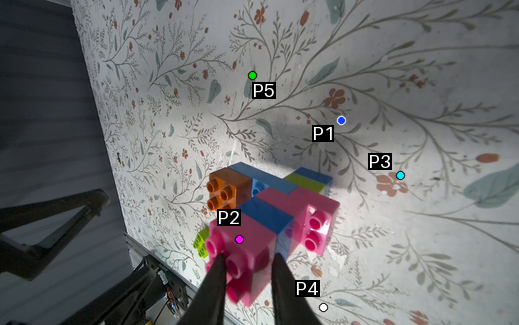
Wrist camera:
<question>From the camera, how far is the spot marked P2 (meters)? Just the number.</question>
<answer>0.089</answer>
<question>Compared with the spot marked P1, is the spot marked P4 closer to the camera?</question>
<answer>no</answer>
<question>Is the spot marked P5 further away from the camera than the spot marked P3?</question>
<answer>yes</answer>
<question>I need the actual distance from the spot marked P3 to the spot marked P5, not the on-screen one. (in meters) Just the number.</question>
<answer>0.158</answer>
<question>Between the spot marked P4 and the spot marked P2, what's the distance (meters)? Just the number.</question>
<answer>0.180</answer>
